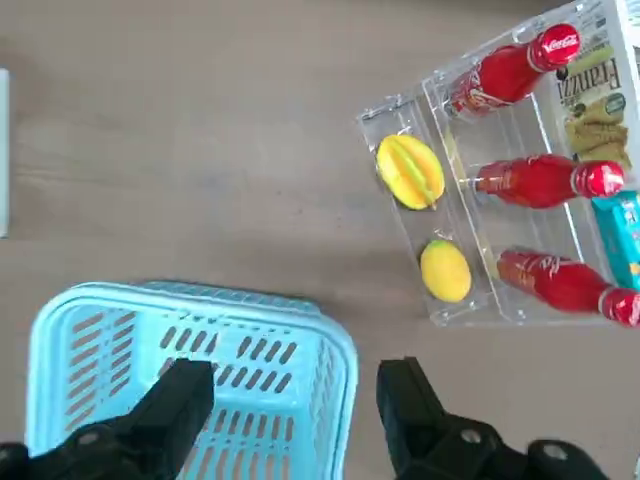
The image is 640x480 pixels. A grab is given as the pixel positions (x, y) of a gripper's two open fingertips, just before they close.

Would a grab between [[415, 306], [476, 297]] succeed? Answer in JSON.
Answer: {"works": false, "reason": "slips"}

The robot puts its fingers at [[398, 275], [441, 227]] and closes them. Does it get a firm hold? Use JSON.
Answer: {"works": false, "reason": "slips"}

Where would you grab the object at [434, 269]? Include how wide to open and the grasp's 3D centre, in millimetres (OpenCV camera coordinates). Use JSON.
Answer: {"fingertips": [[414, 271], [472, 268]], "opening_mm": 79, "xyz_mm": [161, 34, 517]}

